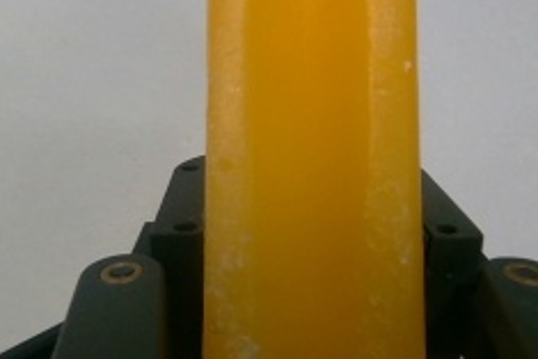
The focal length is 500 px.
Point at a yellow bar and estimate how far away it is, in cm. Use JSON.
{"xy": [314, 312], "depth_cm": 7.1}
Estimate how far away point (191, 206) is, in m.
0.092
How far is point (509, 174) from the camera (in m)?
0.197
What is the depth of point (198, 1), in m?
0.190
